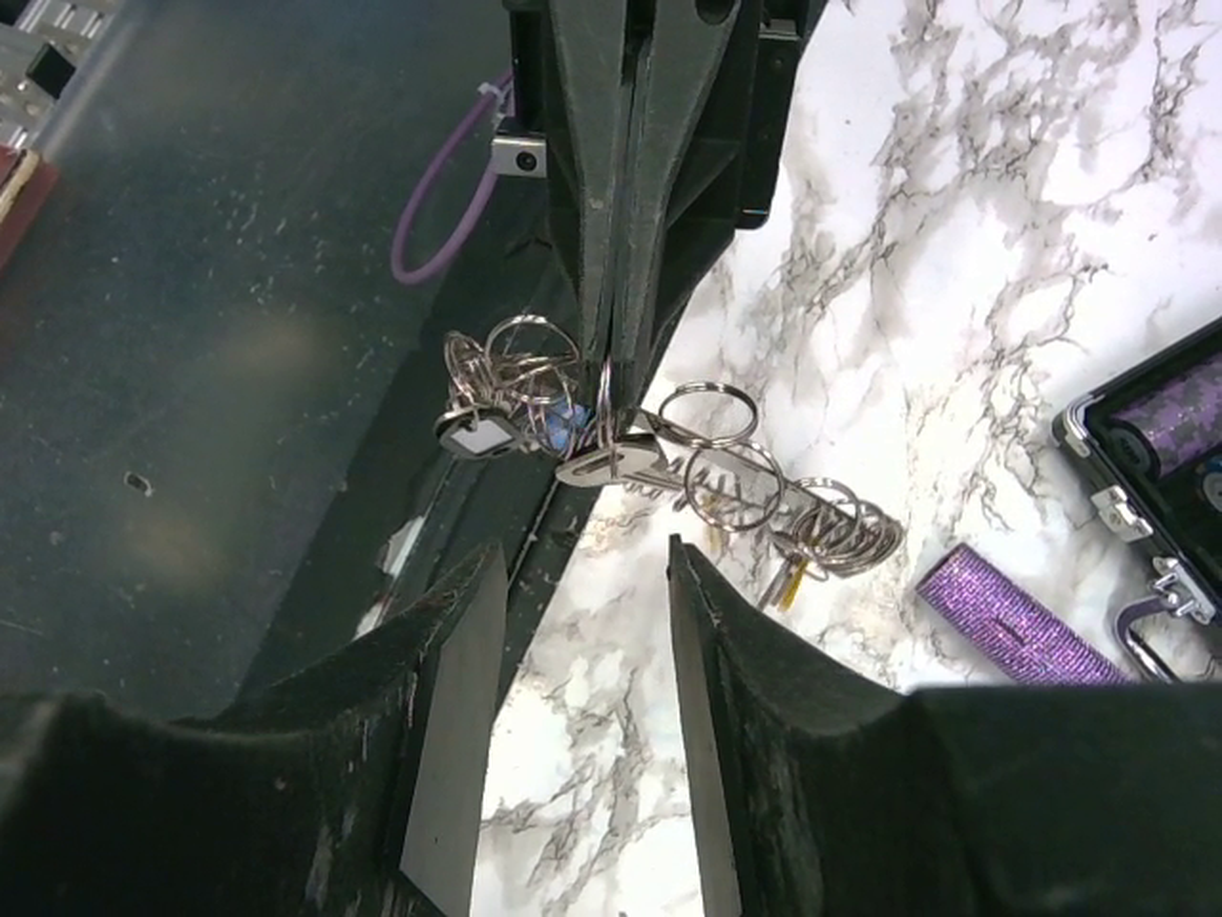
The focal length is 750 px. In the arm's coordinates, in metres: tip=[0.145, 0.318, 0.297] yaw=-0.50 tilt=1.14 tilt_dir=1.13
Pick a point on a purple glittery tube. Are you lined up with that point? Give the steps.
Purple glittery tube: at (1007, 625)
Where the gripper would land if lowered straight down: (668, 629)
Error right in the picture ~ 0.168 m
Error up in the picture ~ -0.003 m
Picture right, in the arm's axes = (cos(yaw), sin(yaw)) = (cos(-0.50), sin(-0.50)) = (0.878, -0.479)
Picture up, in the arm's axes = (-sin(yaw), cos(yaw)) = (0.479, 0.878)
Move = error right * picture right + error up * picture up = 0.168 * (0.878, -0.479) + (-0.003) * (0.479, 0.878) = (0.146, -0.083) m
Goal = tip + move = (0.145, 0.318) + (0.146, -0.083) = (0.291, 0.235) m
Length of the move = sqrt(0.146**2 + (-0.083)**2) = 0.168 m
Lined up (within 0.02 m)? 0.168 >= 0.02, so no
